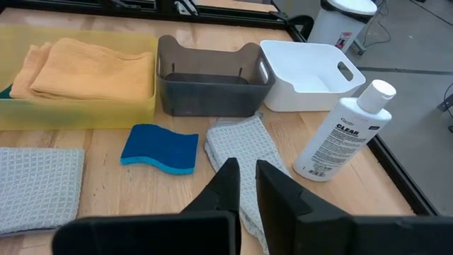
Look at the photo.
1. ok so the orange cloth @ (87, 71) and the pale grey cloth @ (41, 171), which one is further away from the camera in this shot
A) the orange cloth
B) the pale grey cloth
A) the orange cloth
